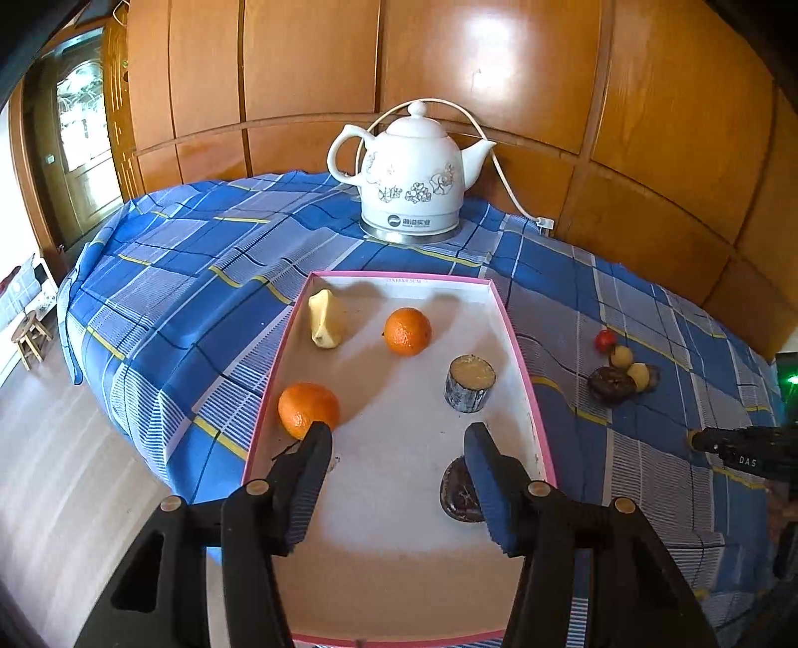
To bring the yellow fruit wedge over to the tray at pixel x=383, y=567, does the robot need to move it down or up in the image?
down

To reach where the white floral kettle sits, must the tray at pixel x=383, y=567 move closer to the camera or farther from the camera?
farther

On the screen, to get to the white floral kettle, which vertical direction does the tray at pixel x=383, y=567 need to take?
up

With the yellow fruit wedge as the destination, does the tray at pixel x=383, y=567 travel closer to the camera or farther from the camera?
farther

